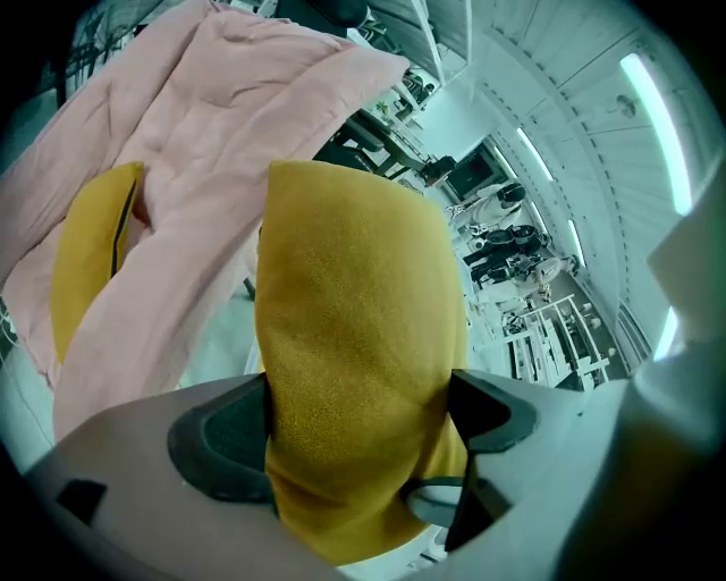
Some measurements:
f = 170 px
Input: Is pixel (391, 215) nearer the camera than pixel (508, 371), or is it the reverse?
Output: pixel (391, 215)
Input: Range to pixel (226, 331)? Give it in metres. Number only.
Output: 0.55
Input: What's the depth to pixel (290, 151)? Give it in metres. Number only.
Output: 0.13
Input: Checking: how far is the pillow near (351, 376) from pixel (391, 215)? Give it in metres. Number only.
Output: 0.10
